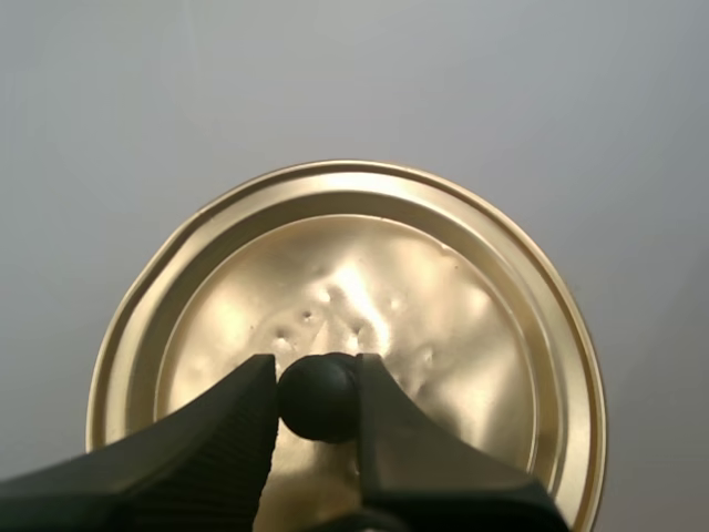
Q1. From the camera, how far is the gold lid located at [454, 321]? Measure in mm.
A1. I'd estimate 147 mm.

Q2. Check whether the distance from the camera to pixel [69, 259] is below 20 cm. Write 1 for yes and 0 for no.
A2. 0

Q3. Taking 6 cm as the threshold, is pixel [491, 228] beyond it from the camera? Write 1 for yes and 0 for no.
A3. 1

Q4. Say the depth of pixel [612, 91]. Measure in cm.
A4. It's about 34.5 cm away.

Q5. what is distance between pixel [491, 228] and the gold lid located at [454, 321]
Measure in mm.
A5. Around 34 mm, point to point.

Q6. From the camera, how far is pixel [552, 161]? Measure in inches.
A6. That's 13.7 in.

